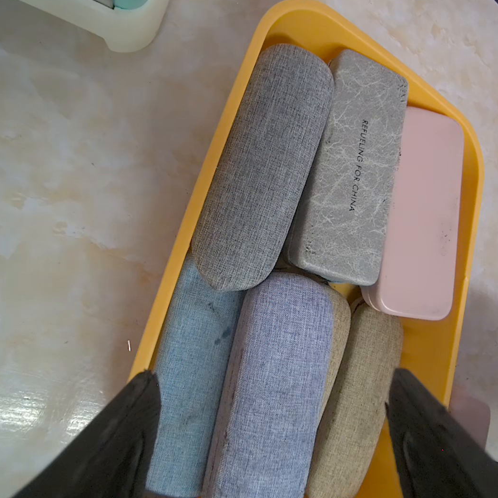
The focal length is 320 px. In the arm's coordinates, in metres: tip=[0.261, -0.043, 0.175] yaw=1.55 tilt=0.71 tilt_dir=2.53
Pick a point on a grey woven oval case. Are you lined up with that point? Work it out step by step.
Grey woven oval case: at (276, 131)
Spot straight below the gripper: (183, 315)
Gap right in the picture ≈ 0.048 m
Gap up in the picture ≈ 0.108 m
Picture right, in the arm's axes = (cos(yaw), sin(yaw)) = (cos(1.55), sin(1.55)) = (0.021, 1.000)
Picture up, in the arm's axes = (-sin(yaw), cos(yaw)) = (-1.000, 0.021)
Move = gap right · picture right + gap up · picture up = 0.048 · (0.021, 1.000) + 0.108 · (-1.000, 0.021) = (-0.107, 0.050) m
Target = tip + move = (0.261, -0.043) + (-0.107, 0.050) = (0.154, 0.007) m
Distance to move = √((-0.107)² + 0.050²) = 0.118 m
Lined up (within 0.02 m)? 0.118 ≥ 0.02, so no
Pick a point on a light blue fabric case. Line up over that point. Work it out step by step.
Light blue fabric case: at (197, 336)
Spot straight below the gripper: (183, 315)
Gap right in the picture ≈ 0.009 m
Gap up in the picture ≈ -0.014 m
Picture right, in the arm's axes = (cos(yaw), sin(yaw)) = (cos(1.55), sin(1.55)) = (0.021, 1.000)
Picture up, in the arm's axes = (-sin(yaw), cos(yaw)) = (-1.000, 0.021)
Move = gap right · picture right + gap up · picture up = 0.009 · (0.021, 1.000) + (-0.014) · (-1.000, 0.021) = (0.014, 0.009) m
Target = tip + move = (0.261, -0.043) + (0.014, 0.009) = (0.275, -0.034) m
Distance to move = √(0.014² + 0.009²) = 0.017 m
Lined up before moving (within 0.02 m)? 0.017 < 0.02, so yes
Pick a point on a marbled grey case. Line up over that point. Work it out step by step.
Marbled grey case: at (337, 235)
Spot straight below the gripper: (183, 315)
Gap right in the picture ≈ 0.097 m
Gap up in the picture ≈ 0.048 m
Picture right, in the arm's axes = (cos(yaw), sin(yaw)) = (cos(1.55), sin(1.55)) = (0.021, 1.000)
Picture up, in the arm's axes = (-sin(yaw), cos(yaw)) = (-1.000, 0.021)
Move = gap right · picture right + gap up · picture up = 0.097 · (0.021, 1.000) + 0.048 · (-1.000, 0.021) = (-0.046, 0.098) m
Target = tip + move = (0.261, -0.043) + (-0.046, 0.098) = (0.215, 0.055) m
Distance to move = √((-0.046)² + 0.098²) = 0.108 m
Lined up before moving (within 0.02 m)? 0.108 ≥ 0.02, so no
